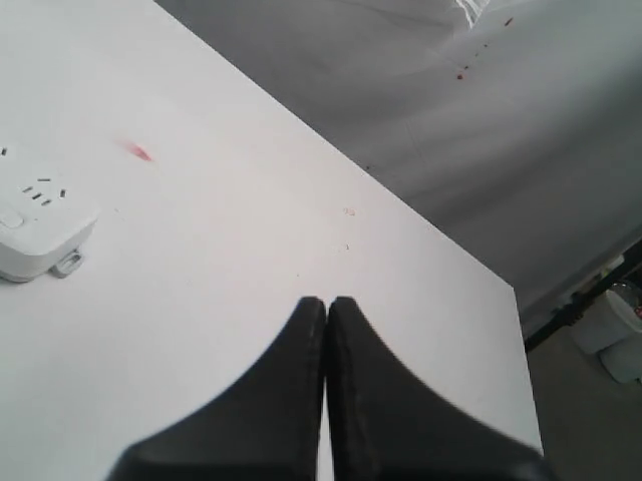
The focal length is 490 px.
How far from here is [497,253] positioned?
1.024m

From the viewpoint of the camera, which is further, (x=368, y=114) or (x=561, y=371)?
(x=561, y=371)

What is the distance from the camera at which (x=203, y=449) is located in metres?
0.055

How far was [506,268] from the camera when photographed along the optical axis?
1033mm

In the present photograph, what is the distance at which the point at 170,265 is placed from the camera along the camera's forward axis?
14.11 inches

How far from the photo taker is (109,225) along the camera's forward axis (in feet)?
1.146

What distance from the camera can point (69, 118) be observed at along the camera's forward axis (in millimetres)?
402

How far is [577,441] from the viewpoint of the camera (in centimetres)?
187.0

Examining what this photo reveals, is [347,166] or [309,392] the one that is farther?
[347,166]

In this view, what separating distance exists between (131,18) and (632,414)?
106.04 inches

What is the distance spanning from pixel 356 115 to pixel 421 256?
41.2cm

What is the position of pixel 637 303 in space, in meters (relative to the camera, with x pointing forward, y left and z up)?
(2.693, -1.713, -0.448)

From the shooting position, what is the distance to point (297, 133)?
0.656m

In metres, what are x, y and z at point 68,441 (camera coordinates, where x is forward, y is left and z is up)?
(0.241, 0.121, -0.107)

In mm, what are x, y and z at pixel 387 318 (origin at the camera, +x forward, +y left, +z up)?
(483, -66, -96)

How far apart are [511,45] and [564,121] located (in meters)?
0.168

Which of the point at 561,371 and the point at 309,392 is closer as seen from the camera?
the point at 309,392

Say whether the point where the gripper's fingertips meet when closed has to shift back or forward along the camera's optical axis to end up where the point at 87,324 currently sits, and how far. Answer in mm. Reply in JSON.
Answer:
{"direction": "forward", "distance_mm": 169}

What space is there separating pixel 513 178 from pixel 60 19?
78.1 cm

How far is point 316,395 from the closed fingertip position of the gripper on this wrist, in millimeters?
44

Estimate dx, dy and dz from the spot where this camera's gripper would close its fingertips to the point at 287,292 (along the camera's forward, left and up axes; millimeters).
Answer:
(297, 29, -27)

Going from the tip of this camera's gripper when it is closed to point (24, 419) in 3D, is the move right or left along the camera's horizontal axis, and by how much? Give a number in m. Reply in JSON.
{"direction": "left", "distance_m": 0.141}

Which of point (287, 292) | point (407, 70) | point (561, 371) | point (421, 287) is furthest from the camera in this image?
point (561, 371)

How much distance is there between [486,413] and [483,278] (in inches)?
10.20

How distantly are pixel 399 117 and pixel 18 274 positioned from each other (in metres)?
0.770

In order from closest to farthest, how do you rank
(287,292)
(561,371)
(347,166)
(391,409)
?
(391,409) → (287,292) → (347,166) → (561,371)

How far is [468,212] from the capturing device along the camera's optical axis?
1000mm
